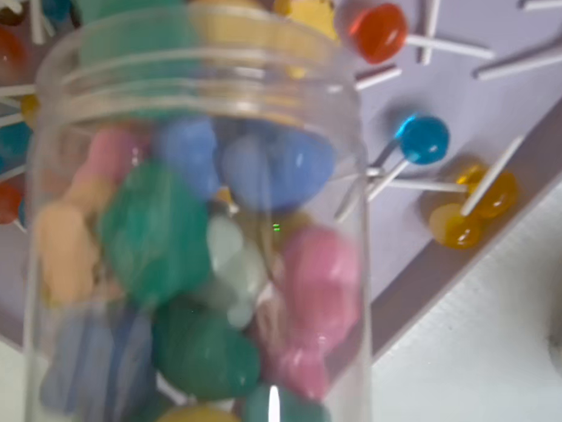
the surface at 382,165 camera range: 150 mm
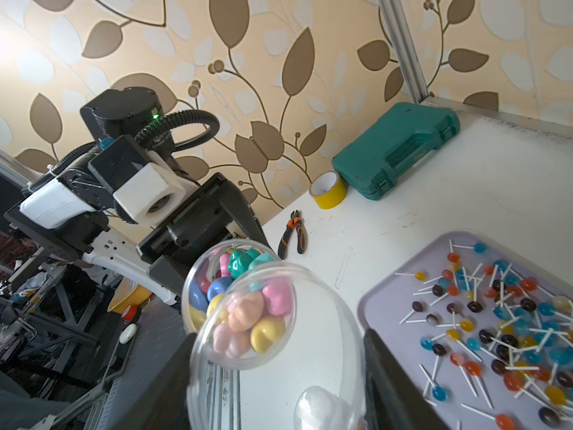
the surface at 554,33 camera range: 357 mm
